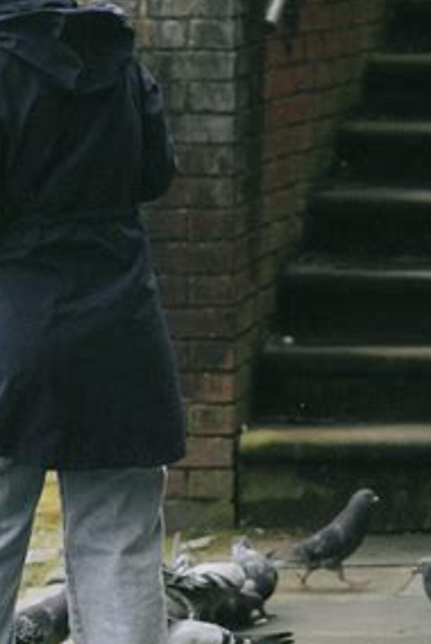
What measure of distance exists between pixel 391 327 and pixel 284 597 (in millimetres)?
2369

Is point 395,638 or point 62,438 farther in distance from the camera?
point 395,638

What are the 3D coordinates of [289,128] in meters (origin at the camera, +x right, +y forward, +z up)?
(0.24, 16.67, 0.62)

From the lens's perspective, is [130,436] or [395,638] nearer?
[130,436]

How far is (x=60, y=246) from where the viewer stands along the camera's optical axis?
10410mm

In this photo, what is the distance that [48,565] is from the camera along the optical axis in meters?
15.8

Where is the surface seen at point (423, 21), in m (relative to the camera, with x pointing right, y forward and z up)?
(0.74, 18.69, 1.08)

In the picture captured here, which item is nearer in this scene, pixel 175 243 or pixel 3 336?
pixel 3 336

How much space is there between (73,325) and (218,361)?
5.19 metres

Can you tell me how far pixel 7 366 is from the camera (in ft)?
34.0

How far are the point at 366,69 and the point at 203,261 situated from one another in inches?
110

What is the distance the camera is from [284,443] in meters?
15.6

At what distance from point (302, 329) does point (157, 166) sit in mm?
5987

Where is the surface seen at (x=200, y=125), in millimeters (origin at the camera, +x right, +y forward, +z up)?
(-44, 15538, 584)

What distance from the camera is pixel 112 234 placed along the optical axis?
10.5 metres

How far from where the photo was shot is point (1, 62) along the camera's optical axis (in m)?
10.3

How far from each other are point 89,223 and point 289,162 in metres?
6.27

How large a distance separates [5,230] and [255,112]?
5.58 metres

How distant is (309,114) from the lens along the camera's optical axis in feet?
56.0

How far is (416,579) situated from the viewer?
1451cm

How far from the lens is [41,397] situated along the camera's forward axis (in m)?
10.3
